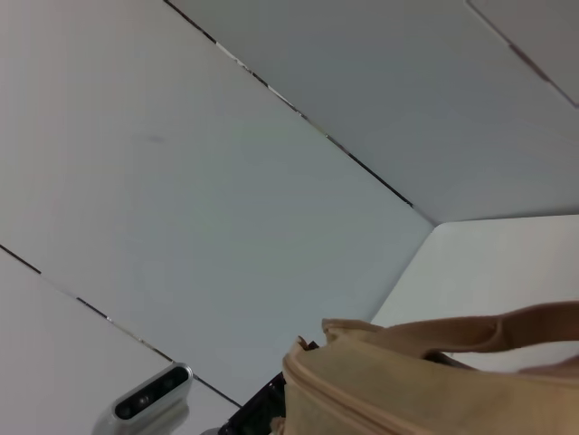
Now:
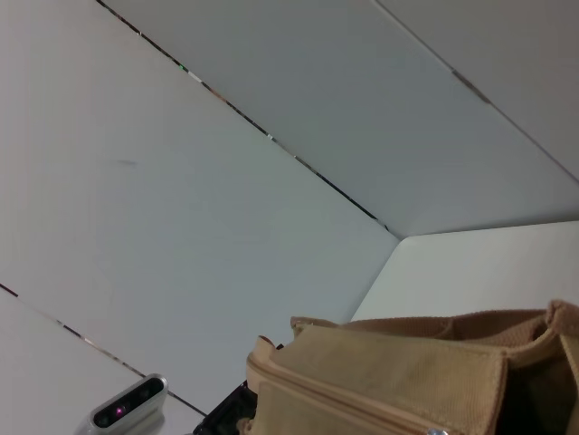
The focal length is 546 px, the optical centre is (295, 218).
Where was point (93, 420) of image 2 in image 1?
[115, 412]
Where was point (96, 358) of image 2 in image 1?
[120, 339]
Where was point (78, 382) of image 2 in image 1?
[102, 363]
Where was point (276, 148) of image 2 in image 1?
[307, 127]
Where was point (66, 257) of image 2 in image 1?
[91, 236]
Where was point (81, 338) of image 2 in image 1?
[107, 319]
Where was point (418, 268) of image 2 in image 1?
[454, 256]
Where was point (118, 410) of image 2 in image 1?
[141, 401]
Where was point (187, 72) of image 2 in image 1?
[216, 46]
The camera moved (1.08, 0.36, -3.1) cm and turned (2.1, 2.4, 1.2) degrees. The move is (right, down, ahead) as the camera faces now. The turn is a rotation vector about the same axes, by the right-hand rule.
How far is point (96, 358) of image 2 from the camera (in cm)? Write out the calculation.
Same point in image 1: (120, 339)
Lens distortion: small
Corrected for the turn = (120, 339) rotated by (-2.1, -2.4, -1.2) degrees = (96, 366)
Disparity in y = 366 - 358 = 8 px, too small to triangulate
Depth ≈ 77.7 cm
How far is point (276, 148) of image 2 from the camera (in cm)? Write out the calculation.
Same point in image 1: (307, 127)
Lens distortion: small
Corrected for the turn = (307, 127) rotated by (-2.1, -2.4, -1.2) degrees = (282, 147)
Disparity in x = 282 - 276 = 6 px, too small to triangulate
Depth ≈ 87.3 cm
